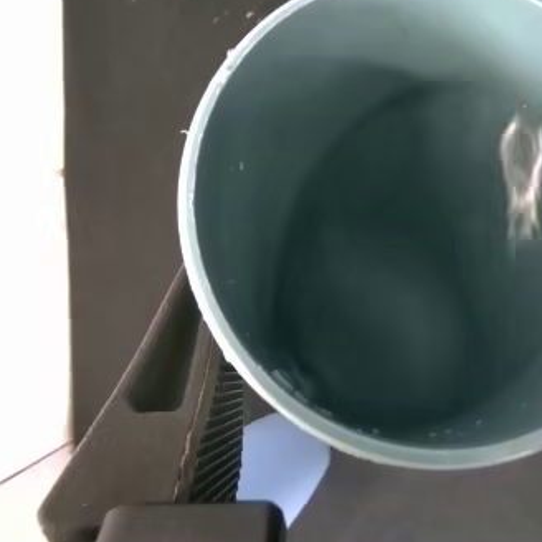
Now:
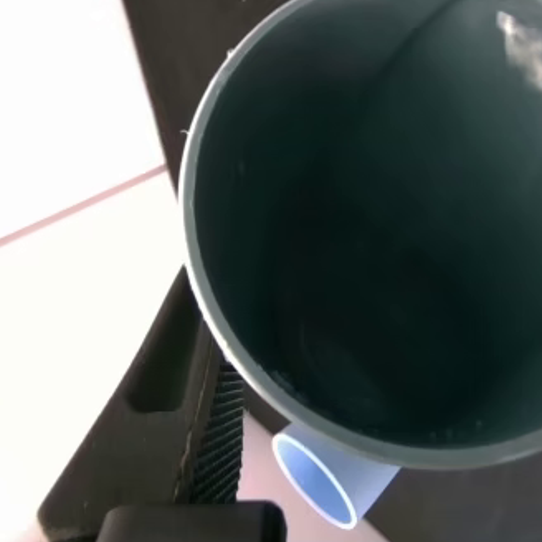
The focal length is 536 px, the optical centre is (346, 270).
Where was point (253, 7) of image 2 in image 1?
[231, 25]
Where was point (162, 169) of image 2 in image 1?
[57, 173]
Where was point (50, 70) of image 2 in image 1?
out of view
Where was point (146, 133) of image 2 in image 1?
[50, 130]
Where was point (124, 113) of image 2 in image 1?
[31, 103]
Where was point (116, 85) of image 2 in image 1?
[31, 71]
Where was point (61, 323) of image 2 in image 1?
out of view
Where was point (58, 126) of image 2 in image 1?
out of view
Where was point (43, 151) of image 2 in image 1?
out of view
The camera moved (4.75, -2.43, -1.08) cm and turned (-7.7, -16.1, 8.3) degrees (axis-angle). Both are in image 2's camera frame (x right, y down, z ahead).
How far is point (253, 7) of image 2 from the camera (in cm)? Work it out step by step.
Match in image 1: (231, 25)
Lens distortion: small
With the camera's turn undone = (231, 25) rotated by (7.7, 16.1, -8.3) degrees = (340, -50)
Disparity in x = 340 - 253 = 87 px
Pixels from centre = 340 - 346 = -6 px
Depth = (focal length × move right - pixels from centre × move ahead) / disparity = (536 × 4.75 - (-6) × (-1.08)) / 87 = (2546 - 6.48) / 87 = 2539.52 / 87 = 29.2 cm
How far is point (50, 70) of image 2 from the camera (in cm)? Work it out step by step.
Match in image 1: out of view, so can't triangulate
Estimated depth ≈ 40.8 cm
